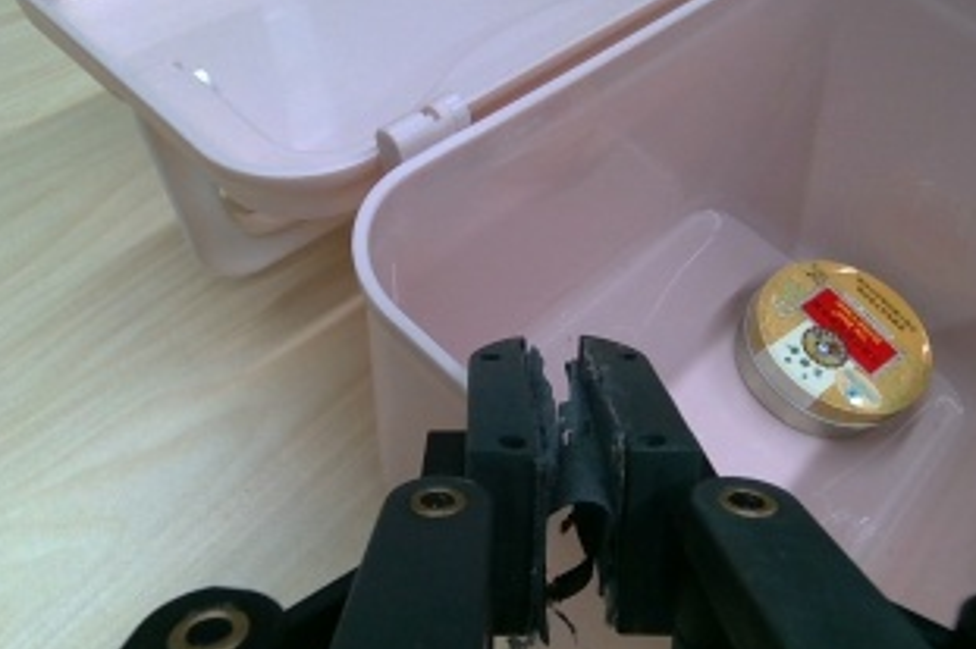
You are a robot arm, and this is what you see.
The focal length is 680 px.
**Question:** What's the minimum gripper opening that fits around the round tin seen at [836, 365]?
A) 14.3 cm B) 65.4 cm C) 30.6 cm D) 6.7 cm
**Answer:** D

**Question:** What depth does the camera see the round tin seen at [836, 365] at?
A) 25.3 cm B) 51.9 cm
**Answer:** A

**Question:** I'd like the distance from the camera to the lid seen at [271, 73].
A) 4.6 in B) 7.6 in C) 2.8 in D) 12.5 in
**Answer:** B

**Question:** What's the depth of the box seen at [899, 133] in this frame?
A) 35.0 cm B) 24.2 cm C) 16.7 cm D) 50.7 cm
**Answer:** B

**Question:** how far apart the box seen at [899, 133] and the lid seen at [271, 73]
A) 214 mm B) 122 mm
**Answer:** A

